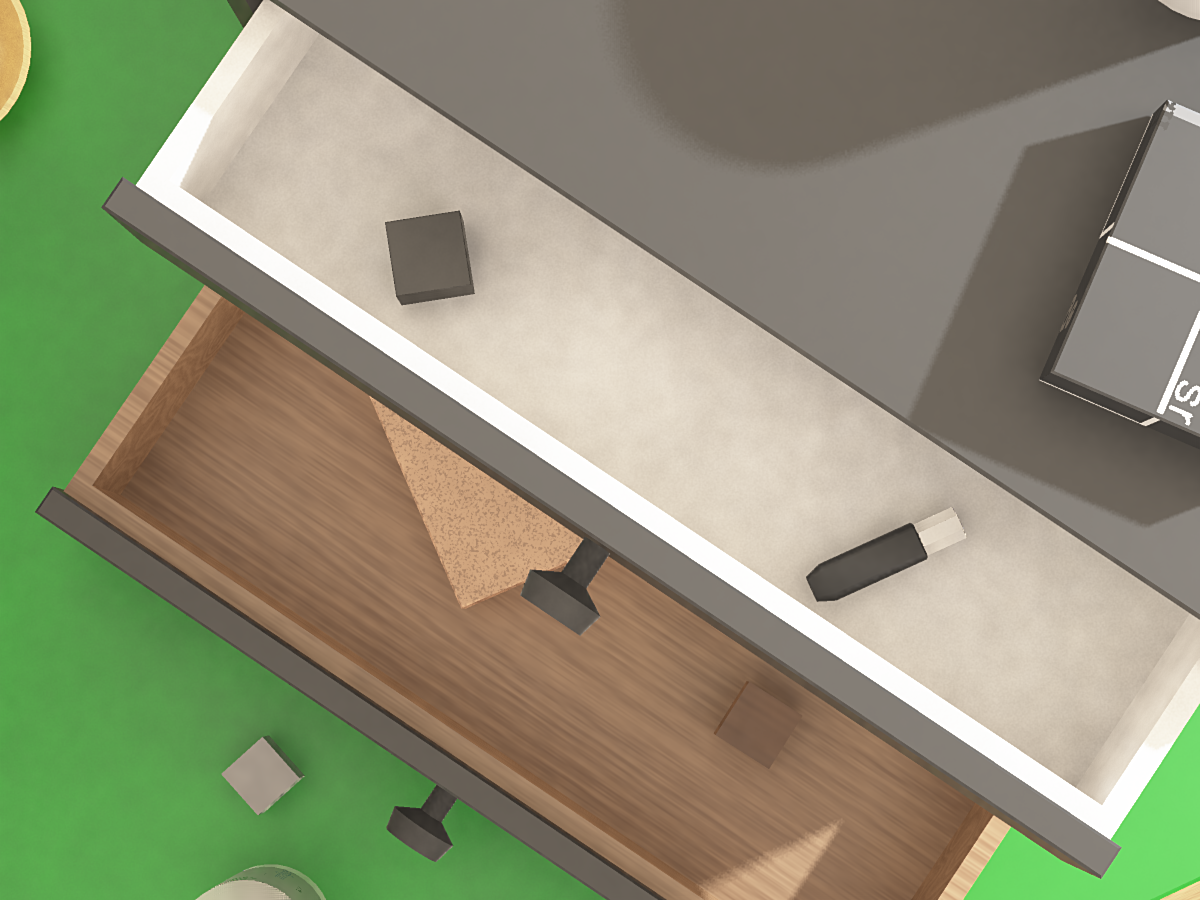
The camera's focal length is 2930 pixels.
<question>Which is farther from the spot the photo was taken from, the plug at (884,556) or the block at (263,774)?</question>
<answer>the block</answer>
<question>Guess how far the cube at (429,258) is from the lens.</question>
<answer>38.8 inches</answer>
<question>Give me the width of the block at (263,774), please.</question>
<answer>1.0 inches</answer>
<question>How wide should I open the fingers to get around the cube at (429,258)?</question>
<answer>1.0 inches</answer>
